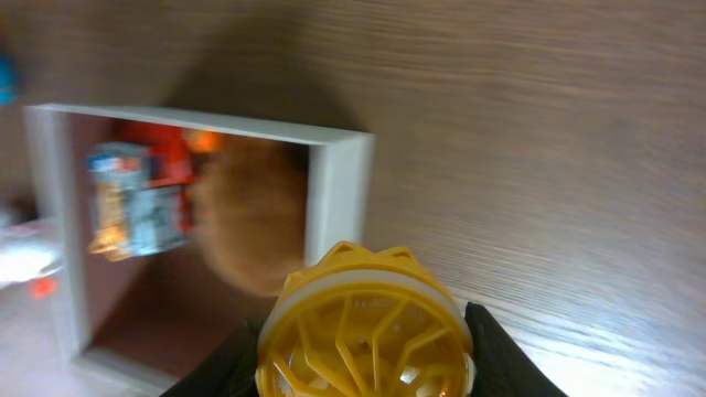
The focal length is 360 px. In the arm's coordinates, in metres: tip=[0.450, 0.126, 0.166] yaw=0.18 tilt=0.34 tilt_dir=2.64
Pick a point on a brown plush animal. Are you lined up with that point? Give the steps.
Brown plush animal: at (250, 186)
Where the gripper would land: (349, 328)
Error right in the picture: about -0.099 m
Error up in the picture: about 0.012 m
Picture right, in the arm's axes = (cos(yaw), sin(yaw)) = (cos(0.18), sin(0.18)) = (0.984, 0.179)
Picture up, in the arm's axes = (-sin(yaw), cos(yaw)) = (-0.179, 0.984)
Move = error right * picture right + error up * picture up = -0.099 * (0.984, 0.179) + 0.012 * (-0.179, 0.984) = (-0.100, -0.006) m
New position = tip + move = (0.450, 0.126) + (-0.100, -0.006) = (0.350, 0.120) m
Length of the move = sqrt((-0.100)^2 + (-0.006)^2) = 0.100 m
Lined up (within 0.02 m)? 0.100 >= 0.02, so no
